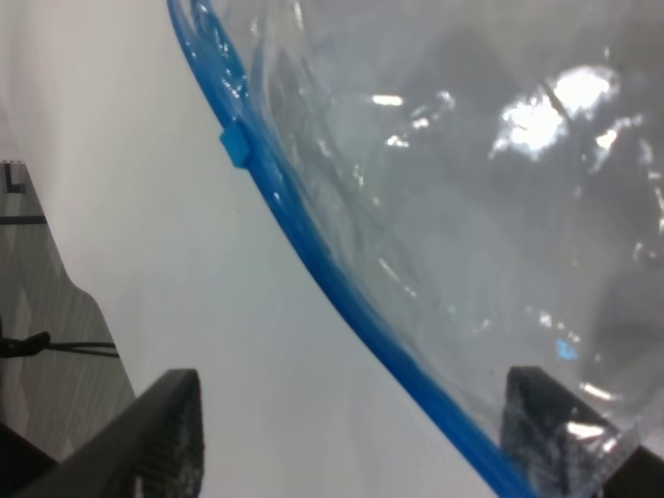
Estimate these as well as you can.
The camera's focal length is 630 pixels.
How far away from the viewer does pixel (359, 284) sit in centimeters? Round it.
21 cm
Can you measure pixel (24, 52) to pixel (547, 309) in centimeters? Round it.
40 cm
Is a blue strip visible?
yes
